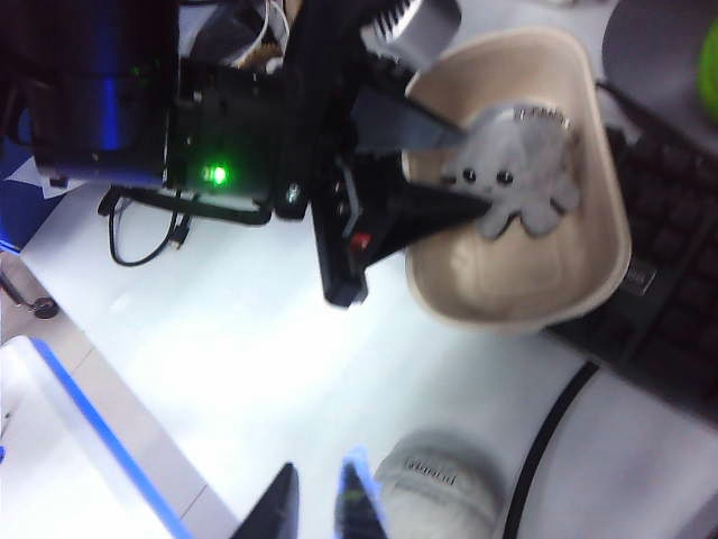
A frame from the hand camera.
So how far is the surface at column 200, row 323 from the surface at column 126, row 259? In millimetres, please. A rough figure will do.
130

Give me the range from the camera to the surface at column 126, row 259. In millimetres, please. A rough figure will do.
512

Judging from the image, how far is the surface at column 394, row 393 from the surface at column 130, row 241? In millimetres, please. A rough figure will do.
325

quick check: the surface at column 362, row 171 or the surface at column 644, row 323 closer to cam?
surface at column 362, row 171

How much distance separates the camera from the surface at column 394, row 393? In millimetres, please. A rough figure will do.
355

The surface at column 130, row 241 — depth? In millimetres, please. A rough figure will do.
518

